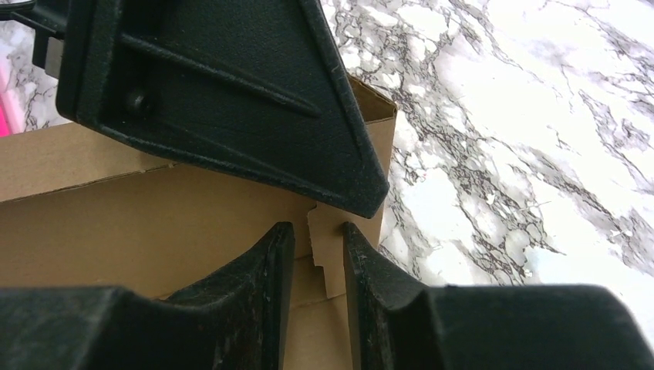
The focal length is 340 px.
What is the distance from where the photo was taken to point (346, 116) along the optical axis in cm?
9.2

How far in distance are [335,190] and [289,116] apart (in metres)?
0.026

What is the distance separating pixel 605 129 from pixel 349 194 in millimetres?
285

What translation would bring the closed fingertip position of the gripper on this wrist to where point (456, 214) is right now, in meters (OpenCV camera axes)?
(0.094, 0.001, 0.085)

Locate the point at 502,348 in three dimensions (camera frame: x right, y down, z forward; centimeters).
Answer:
(1.6, 1.4, 3.0)

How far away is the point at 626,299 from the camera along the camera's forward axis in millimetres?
209

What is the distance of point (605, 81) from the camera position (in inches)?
11.82

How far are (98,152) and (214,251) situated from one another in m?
0.059

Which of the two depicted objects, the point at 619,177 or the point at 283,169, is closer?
the point at 283,169

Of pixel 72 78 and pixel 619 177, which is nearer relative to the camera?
pixel 72 78

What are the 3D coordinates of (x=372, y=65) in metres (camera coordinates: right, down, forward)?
(0.040, -0.110, 0.303)

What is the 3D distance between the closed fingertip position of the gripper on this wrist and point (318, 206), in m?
0.019

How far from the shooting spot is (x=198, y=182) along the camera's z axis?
0.119 metres

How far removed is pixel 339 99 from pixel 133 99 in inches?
2.05

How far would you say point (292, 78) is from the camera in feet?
0.285

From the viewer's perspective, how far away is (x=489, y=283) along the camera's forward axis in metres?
0.212

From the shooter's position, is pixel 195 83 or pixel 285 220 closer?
pixel 195 83

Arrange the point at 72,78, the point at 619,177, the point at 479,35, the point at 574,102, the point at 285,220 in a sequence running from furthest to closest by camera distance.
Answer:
the point at 479,35 → the point at 574,102 → the point at 619,177 → the point at 285,220 → the point at 72,78

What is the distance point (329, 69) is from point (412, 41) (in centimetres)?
27.1

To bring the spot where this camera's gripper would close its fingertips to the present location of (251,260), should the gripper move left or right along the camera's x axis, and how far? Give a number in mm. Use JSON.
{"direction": "left", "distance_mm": 17}

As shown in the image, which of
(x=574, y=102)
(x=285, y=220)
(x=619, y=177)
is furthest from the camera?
(x=574, y=102)

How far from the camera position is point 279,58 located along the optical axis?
0.085m

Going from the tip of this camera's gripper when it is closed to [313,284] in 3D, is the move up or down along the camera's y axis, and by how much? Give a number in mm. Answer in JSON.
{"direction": "down", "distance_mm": 30}

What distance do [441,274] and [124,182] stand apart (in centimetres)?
18.3

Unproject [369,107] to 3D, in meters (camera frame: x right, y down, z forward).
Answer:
(0.015, -0.030, 0.127)

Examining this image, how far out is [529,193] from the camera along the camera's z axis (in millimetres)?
243

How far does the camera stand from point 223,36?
8.2cm
